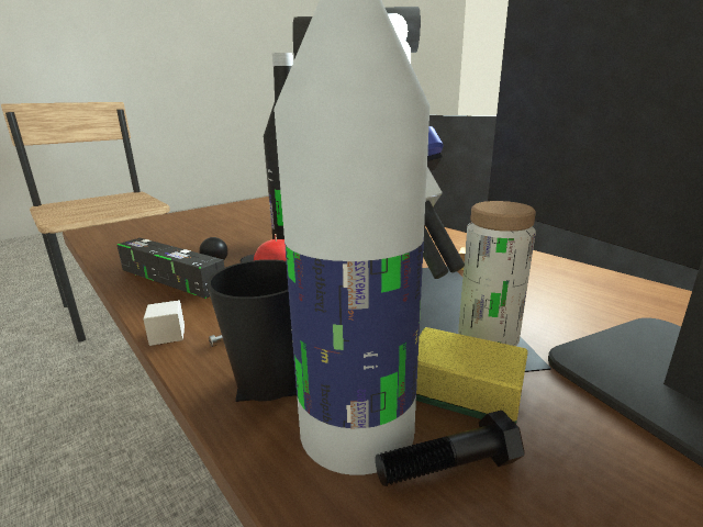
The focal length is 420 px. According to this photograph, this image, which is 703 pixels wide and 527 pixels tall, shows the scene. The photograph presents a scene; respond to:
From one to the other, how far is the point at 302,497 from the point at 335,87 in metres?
0.245

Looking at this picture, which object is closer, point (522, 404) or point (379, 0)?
point (379, 0)

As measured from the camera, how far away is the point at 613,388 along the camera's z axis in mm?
347

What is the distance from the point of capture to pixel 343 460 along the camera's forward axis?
0.280 m

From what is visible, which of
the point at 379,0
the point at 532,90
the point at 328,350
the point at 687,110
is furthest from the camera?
the point at 532,90

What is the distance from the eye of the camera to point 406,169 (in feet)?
0.717

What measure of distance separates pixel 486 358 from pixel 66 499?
1.088 m

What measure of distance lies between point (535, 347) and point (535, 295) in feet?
0.416

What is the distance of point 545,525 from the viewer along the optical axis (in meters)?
0.247

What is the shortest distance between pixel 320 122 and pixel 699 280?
30.8 centimetres

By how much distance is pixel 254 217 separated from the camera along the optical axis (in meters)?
0.912

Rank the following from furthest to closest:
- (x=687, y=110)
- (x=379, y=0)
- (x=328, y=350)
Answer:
1. (x=687, y=110)
2. (x=328, y=350)
3. (x=379, y=0)

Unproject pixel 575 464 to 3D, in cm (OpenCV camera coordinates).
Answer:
(15.4, 13.8, 28.7)

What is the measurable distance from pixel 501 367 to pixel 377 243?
0.562 feet

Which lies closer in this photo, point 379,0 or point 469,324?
point 379,0

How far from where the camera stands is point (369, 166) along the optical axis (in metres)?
0.209

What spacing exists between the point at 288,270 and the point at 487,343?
7.69 inches

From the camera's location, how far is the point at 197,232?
0.819 m

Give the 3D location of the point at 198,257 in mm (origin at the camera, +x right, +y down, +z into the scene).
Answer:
(-206, -8, 561)

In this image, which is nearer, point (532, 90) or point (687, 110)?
point (687, 110)

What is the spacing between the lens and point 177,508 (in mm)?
931

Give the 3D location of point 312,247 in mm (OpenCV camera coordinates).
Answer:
(-21, -9, 230)

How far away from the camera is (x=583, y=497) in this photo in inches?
10.38
